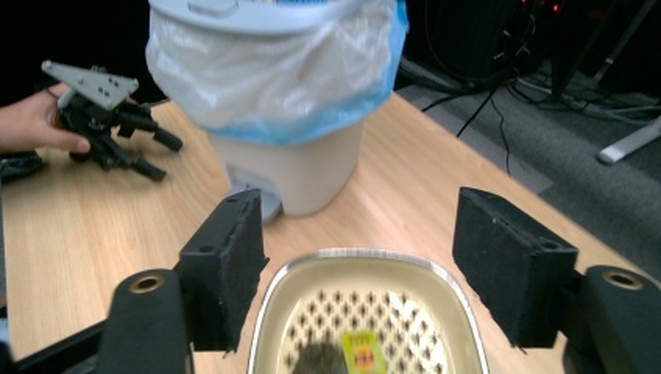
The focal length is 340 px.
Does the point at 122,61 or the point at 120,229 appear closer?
the point at 120,229

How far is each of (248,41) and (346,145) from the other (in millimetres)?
177

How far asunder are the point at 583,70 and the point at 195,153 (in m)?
2.21

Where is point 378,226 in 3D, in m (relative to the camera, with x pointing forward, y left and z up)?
(0.423, -0.060, -0.050)

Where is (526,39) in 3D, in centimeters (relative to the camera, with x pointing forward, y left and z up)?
(171.8, -100.2, 75.2)

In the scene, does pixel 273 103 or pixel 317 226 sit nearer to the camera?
pixel 273 103

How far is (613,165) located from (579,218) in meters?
0.39

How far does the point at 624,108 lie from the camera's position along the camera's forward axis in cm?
166.3

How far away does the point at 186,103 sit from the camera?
30.8 cm

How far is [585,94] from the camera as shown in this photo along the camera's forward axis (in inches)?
69.37

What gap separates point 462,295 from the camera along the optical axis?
232mm

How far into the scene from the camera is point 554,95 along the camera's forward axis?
1.52 meters

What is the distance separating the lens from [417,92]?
1773 mm

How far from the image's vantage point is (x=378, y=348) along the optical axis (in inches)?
9.16

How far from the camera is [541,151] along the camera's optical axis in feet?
4.86

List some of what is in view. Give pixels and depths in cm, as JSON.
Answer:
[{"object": "scrap", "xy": [364, 354], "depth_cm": 22.9}]

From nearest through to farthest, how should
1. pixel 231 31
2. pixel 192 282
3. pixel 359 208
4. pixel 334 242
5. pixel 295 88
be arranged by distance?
1. pixel 192 282
2. pixel 231 31
3. pixel 295 88
4. pixel 334 242
5. pixel 359 208

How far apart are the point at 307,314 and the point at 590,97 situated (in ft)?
6.91
